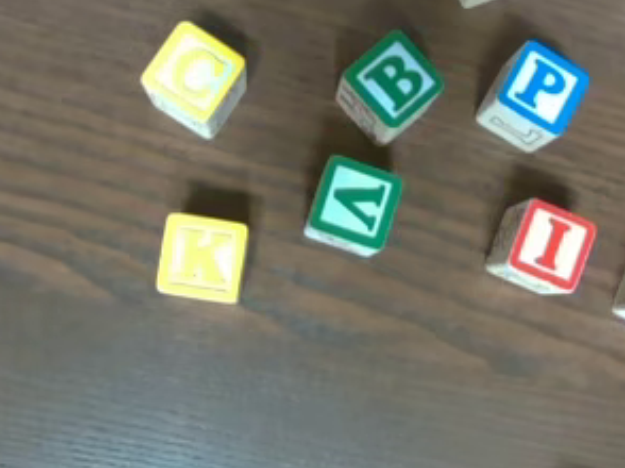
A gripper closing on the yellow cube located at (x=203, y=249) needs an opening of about 3.0 cm.
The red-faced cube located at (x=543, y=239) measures 3.7 cm across.
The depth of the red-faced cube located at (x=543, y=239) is 27.2 cm.
